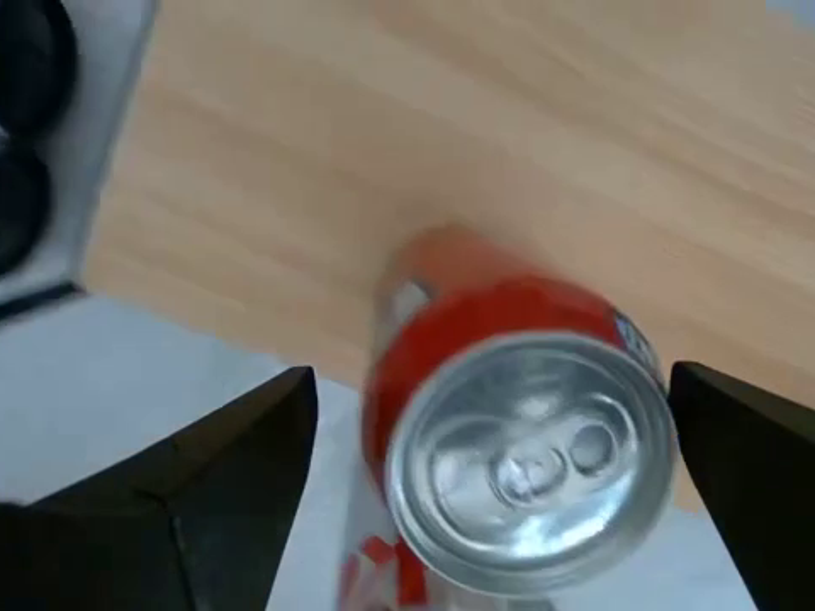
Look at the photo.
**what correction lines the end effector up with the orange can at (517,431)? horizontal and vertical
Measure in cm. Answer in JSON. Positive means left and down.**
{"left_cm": -0.4, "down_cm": 0.3}

